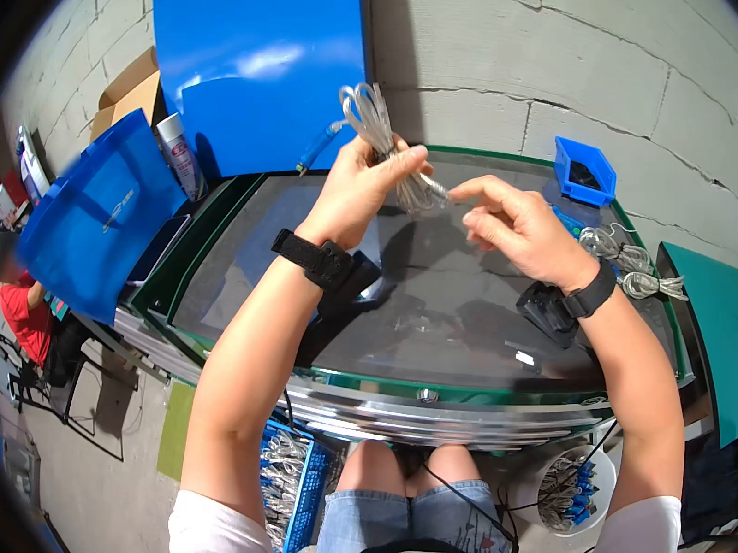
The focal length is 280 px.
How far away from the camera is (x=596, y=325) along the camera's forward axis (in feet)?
0.603

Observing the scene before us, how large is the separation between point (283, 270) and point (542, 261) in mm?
211

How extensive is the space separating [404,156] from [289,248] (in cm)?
11.8

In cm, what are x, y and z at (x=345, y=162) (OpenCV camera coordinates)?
(-2.1, -9.4, 22.0)

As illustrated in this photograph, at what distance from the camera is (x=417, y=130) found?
1.720 ft

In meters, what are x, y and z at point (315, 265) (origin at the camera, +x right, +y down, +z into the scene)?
(-0.041, -0.009, 0.216)

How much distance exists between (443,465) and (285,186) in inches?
25.08

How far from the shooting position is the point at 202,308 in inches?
12.61

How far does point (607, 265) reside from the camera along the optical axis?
18.4cm

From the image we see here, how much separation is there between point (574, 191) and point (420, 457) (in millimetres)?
814

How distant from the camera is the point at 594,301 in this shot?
0.179 meters

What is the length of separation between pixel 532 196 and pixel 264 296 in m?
0.232

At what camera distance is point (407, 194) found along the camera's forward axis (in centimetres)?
25.1

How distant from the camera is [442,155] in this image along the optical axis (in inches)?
20.03

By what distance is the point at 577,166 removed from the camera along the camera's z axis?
0.407 metres

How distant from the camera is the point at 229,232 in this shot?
419 mm

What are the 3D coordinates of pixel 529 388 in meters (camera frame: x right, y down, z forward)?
(0.148, 0.106, 0.219)
